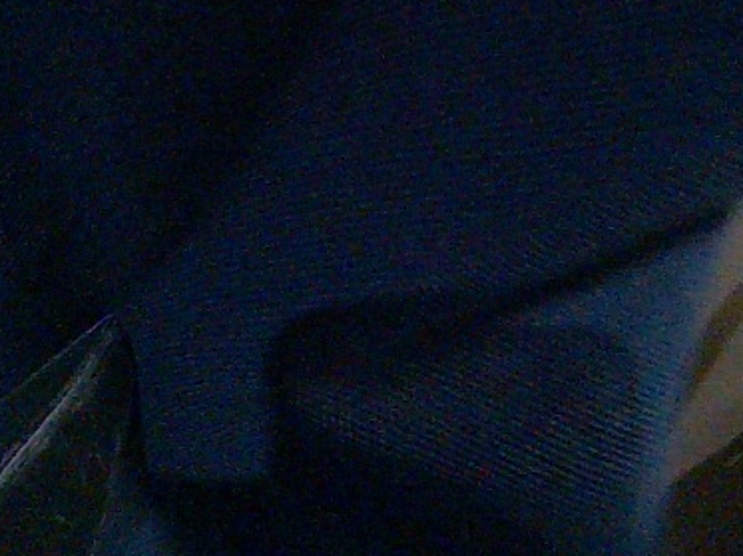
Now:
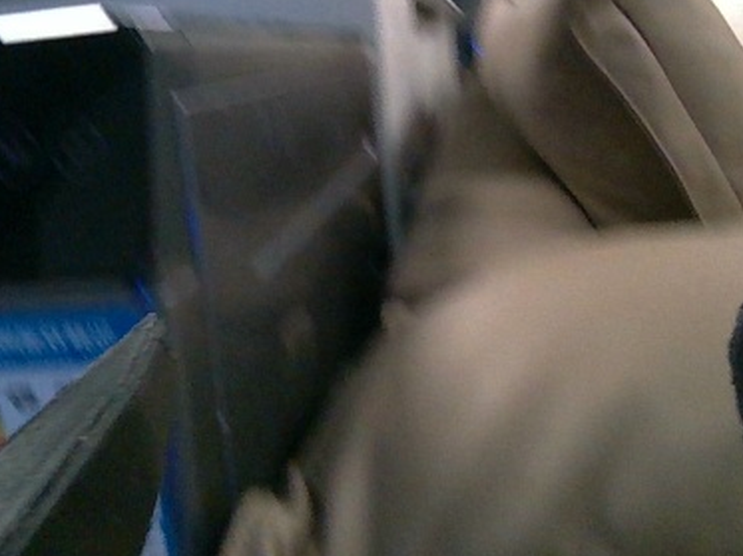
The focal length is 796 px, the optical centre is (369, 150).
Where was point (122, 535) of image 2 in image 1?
on the gripper
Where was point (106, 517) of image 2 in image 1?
on the gripper
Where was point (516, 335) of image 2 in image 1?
out of view
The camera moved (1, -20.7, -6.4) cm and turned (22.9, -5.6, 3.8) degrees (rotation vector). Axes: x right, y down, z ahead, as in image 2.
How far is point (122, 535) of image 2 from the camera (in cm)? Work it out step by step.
Same point in image 1: it moves with the camera, so can't triangulate
Depth ≈ 8.3 cm
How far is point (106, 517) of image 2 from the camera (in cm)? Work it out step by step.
Same point in image 1: it moves with the camera, so can't triangulate
Depth ≈ 7.9 cm
